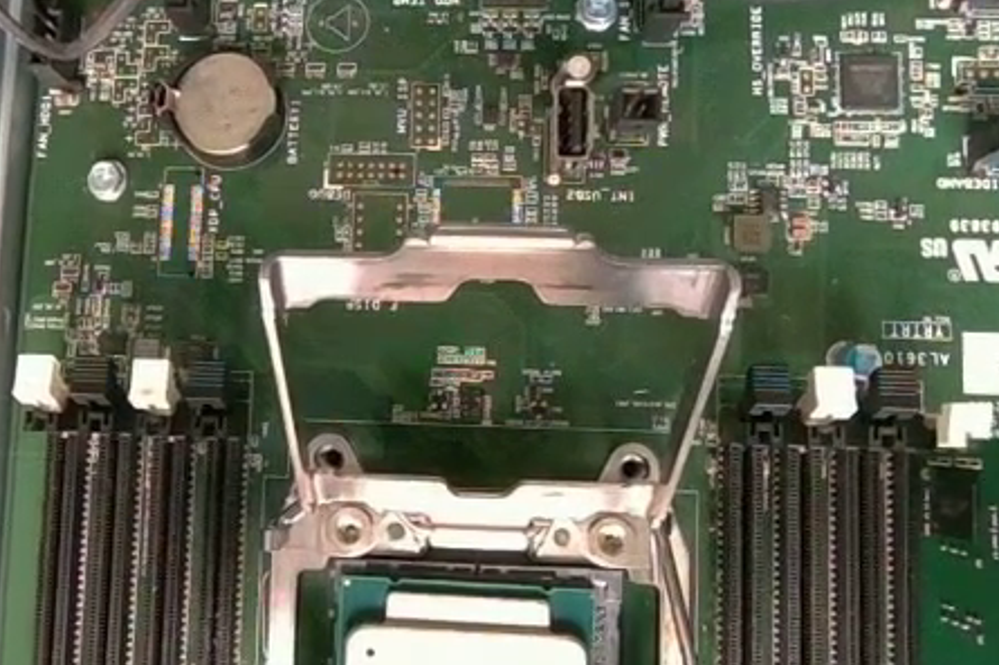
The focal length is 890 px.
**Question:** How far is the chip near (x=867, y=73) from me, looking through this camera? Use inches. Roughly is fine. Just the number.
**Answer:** 7

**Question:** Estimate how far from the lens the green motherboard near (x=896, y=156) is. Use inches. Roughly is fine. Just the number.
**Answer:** 7

